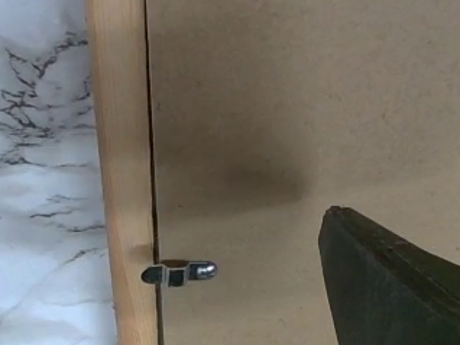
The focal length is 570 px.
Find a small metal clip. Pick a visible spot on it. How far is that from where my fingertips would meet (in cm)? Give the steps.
Where the fingertips would meet: at (157, 222), depth: about 14.9 cm
Small metal clip: at (172, 273), depth: about 17.1 cm
Forward = object depth - fingertip depth = 17.1 - 14.9 = 2.2 cm
Right of the fingertips: about 0.4 cm
Down from the fingertips: about 1.8 cm
Distance = sqrt(forward^2 + right^2 + down^2) = sqrt(2.2^2 + 0.4^2 + 1.8^2) = 2.9 cm
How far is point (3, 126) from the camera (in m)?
0.171
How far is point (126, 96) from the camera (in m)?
0.144
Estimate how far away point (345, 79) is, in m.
0.145
